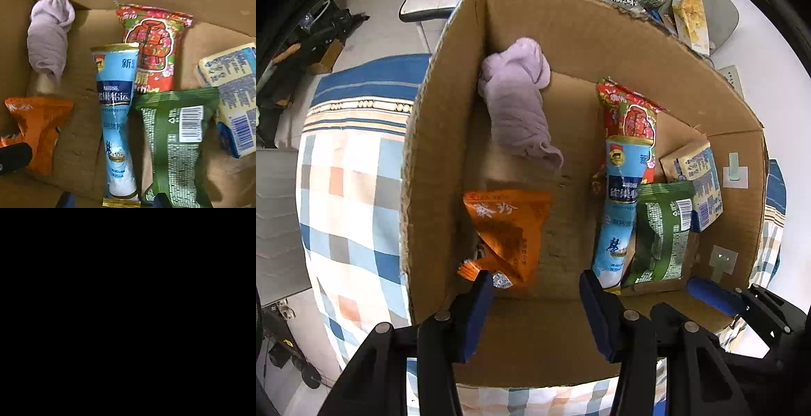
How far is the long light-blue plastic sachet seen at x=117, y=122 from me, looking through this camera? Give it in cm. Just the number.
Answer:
16.4
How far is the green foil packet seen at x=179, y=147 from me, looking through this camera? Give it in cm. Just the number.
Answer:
13.9
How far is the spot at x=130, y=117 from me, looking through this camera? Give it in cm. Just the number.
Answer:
19.7
